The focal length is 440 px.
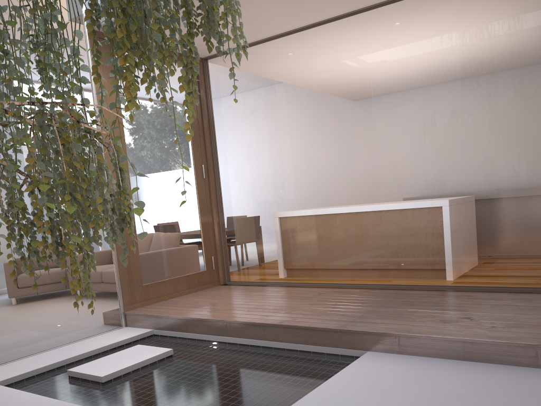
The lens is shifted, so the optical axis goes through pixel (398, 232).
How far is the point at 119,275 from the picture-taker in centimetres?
395

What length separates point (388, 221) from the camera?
396 centimetres

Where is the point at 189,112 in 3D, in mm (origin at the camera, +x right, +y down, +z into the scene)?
(-645, -374, 1377)

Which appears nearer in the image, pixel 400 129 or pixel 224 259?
pixel 400 129

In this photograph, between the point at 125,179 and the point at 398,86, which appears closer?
the point at 125,179

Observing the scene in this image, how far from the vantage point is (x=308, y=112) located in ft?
13.9

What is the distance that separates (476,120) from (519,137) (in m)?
0.37

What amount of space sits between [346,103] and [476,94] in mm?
1211

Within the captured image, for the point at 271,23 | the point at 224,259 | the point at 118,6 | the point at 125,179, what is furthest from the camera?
the point at 224,259

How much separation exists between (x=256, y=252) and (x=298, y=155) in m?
1.16

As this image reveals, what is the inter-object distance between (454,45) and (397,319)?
217 cm

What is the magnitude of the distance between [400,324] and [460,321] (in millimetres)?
393

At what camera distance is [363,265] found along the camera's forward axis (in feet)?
13.6

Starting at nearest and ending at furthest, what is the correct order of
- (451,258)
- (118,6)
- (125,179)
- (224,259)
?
(118,6), (125,179), (451,258), (224,259)

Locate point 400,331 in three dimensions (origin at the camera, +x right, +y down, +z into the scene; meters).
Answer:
(0.04, 0.61, 2.75)

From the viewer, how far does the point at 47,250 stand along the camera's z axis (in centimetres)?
348

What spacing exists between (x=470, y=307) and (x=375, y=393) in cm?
115

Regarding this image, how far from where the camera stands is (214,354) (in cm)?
320

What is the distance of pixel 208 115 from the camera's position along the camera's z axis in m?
4.80

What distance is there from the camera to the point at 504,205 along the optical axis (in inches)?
137

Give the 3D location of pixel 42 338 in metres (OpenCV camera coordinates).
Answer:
(-2.72, 0.81, 3.43)

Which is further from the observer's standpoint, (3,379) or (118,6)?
(3,379)

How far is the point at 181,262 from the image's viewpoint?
453cm
